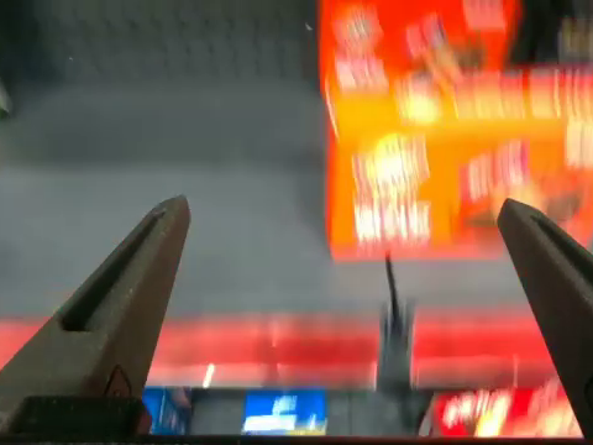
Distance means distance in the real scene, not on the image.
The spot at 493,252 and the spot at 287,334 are 149 mm apart.
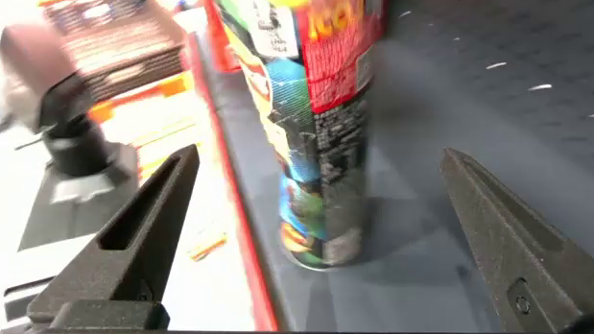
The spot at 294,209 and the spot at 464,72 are 283 mm apart.
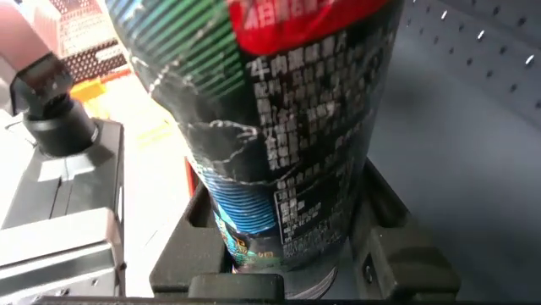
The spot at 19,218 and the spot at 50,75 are 199 mm apart.
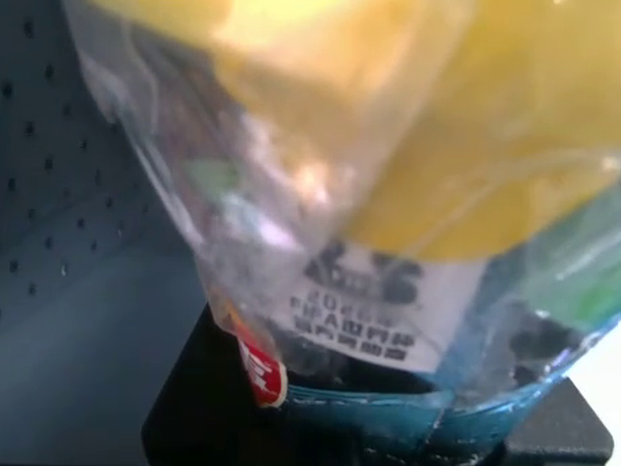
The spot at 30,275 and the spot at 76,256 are 29 mm apart.
